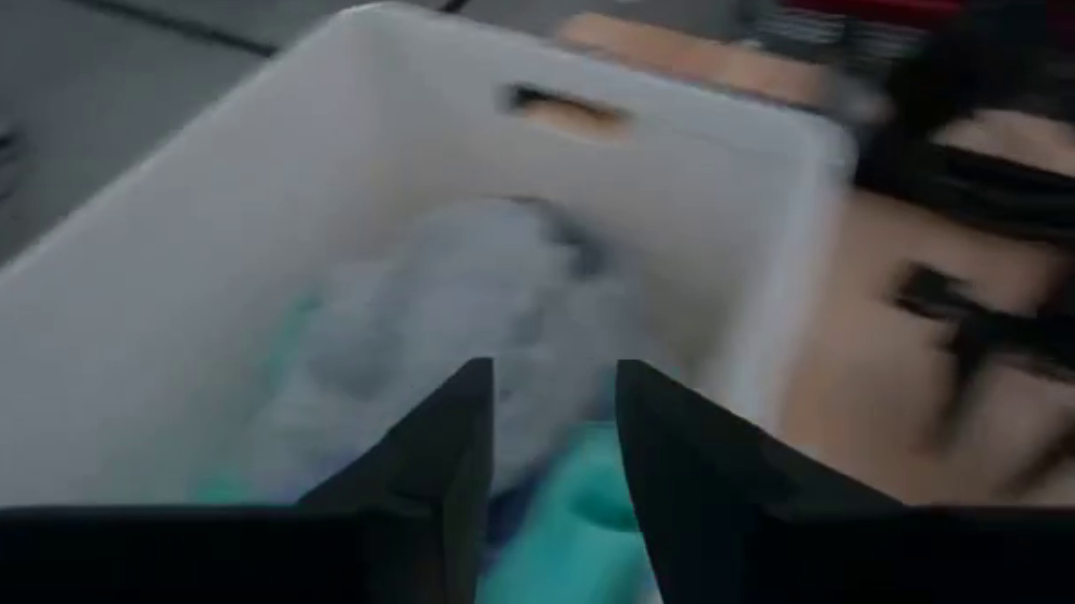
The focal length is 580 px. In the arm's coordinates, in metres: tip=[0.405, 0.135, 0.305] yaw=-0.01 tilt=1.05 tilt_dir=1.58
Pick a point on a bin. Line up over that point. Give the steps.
Bin: at (94, 355)
Where the gripper would land: below the image
Gap right in the image ≈ -0.212 m
Gap up in the image ≈ 0.097 m
Image right, in the arm's axes = (cos(yaw), sin(yaw)) = (cos(-0.01), sin(-0.01)) = (1.000, -0.010)
Image up, in the arm's axes = (-sin(yaw), cos(yaw)) = (0.010, 1.000)
Move = gap right × image right + gap up × image up = -0.212 × (1.000, -0.010) + 0.097 × (0.010, 1.000) = (-0.211, 0.099) m
Target = tip + move = (0.405, 0.135) + (-0.211, 0.099) = (0.194, 0.234) m
Length of the move = √((-0.211)² + 0.099²) = 0.233 m
Lined up before moving (within 0.02 m)? 0.233 ≥ 0.02, so no
